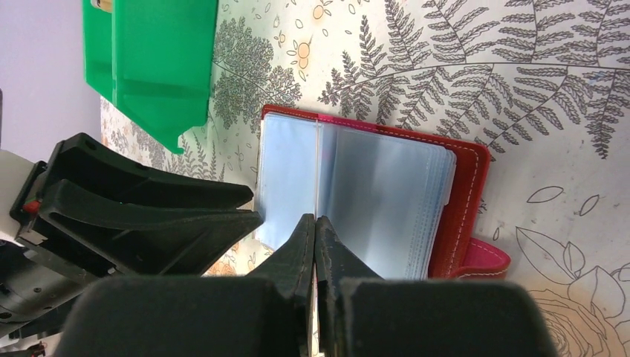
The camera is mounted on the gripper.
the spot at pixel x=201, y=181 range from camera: 236 mm
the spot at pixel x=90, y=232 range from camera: 172 mm
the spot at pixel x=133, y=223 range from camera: 179 mm
